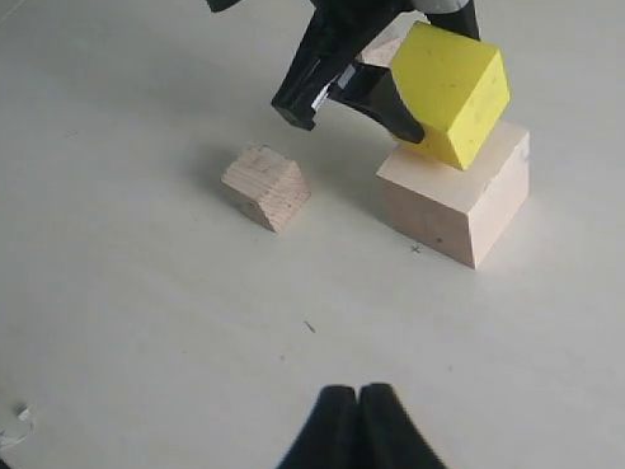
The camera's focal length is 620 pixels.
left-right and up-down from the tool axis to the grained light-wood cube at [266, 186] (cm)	left by 6.6, down by 5.2
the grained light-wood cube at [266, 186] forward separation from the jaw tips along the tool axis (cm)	40.6
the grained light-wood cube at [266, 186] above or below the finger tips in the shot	above
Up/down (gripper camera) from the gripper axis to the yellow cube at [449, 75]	up
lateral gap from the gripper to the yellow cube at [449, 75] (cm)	right by 6.2
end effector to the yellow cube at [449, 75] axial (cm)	29.2
